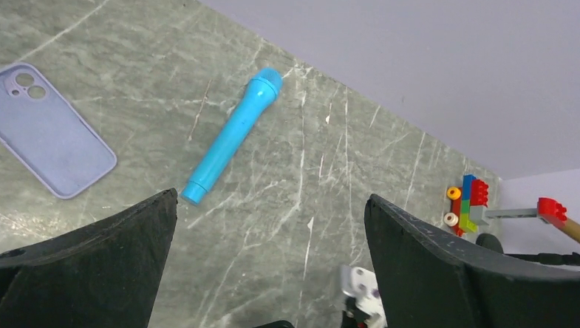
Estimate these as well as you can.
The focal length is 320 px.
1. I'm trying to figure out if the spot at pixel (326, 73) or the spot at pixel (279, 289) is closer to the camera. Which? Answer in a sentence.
The spot at pixel (279, 289) is closer to the camera.
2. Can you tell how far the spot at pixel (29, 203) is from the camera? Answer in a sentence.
Its depth is about 33.1 cm.
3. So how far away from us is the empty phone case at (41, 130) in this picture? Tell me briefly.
34.8 cm, roughly.
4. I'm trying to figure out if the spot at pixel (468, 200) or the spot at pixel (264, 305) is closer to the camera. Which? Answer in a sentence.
That's the spot at pixel (264, 305).
